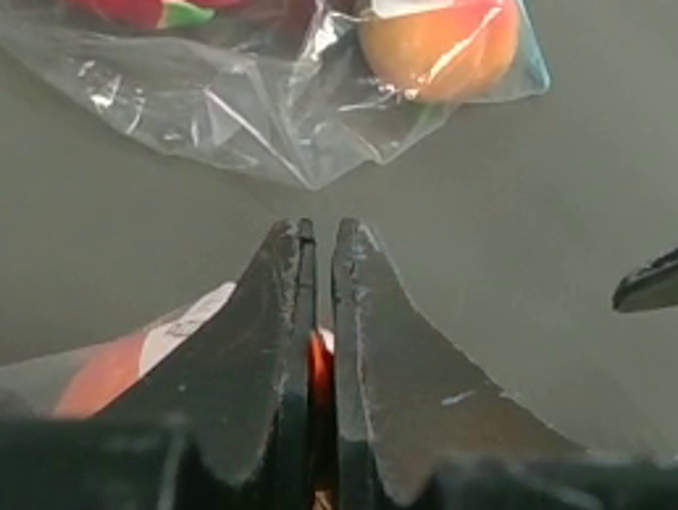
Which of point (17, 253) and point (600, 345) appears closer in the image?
point (17, 253)

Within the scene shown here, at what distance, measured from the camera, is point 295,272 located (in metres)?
0.124

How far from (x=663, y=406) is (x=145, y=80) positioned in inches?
11.17

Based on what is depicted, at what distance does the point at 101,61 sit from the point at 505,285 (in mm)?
211

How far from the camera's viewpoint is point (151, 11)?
1.366 ft

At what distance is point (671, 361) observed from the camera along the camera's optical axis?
510 mm

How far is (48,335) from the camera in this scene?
1.294ft

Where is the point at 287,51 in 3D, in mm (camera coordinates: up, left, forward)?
(89, 22, 440)

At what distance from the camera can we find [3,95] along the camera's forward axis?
423mm

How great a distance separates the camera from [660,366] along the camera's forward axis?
0.507 m

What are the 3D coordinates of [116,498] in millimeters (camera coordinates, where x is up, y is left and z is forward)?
(-8, 7, 35)

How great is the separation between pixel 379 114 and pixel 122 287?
0.460 feet

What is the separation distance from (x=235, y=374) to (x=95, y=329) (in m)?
0.323

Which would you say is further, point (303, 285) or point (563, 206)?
point (563, 206)

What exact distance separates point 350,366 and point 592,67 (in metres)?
0.511

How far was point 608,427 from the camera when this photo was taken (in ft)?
1.579

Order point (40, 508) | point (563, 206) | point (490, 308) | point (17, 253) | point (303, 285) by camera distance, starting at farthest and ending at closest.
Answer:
point (563, 206)
point (490, 308)
point (17, 253)
point (303, 285)
point (40, 508)

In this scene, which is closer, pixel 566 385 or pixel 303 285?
pixel 303 285

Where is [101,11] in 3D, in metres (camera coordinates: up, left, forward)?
(0.102, 0.100, 0.419)

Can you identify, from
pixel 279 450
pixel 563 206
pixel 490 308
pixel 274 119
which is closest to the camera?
pixel 279 450

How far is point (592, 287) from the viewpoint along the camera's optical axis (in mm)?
508

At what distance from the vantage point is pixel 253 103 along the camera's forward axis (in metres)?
0.433

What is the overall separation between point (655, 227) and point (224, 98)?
0.247 m
